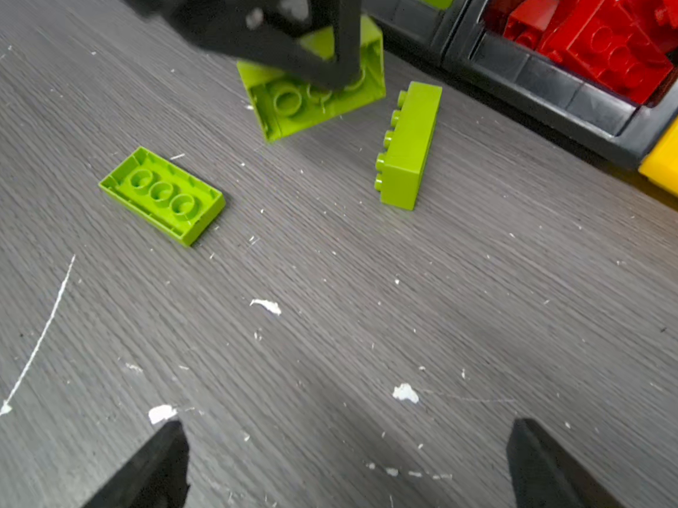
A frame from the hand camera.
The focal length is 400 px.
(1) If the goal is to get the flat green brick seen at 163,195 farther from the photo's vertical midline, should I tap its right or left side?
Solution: right
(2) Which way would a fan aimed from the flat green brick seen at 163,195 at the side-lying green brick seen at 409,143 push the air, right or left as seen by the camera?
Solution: right
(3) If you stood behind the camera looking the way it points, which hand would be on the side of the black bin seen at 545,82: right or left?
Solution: right
